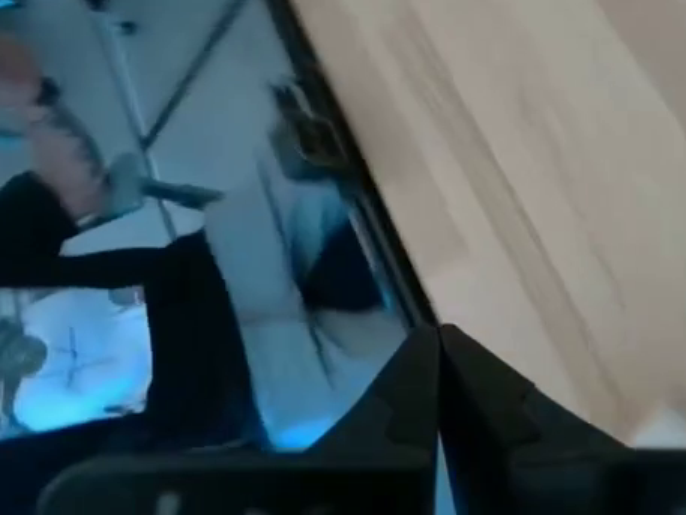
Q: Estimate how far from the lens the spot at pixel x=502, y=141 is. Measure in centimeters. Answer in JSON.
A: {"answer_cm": 30.4}
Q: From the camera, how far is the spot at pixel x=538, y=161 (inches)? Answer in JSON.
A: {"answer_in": 11.3}
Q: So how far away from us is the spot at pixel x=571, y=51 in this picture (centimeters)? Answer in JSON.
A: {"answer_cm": 27.1}
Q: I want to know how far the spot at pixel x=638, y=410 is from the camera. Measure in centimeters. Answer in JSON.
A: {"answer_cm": 25.2}
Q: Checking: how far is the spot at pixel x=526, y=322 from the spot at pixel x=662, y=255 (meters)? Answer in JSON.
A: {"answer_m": 0.090}
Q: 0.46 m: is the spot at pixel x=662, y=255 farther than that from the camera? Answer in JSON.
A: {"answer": false}
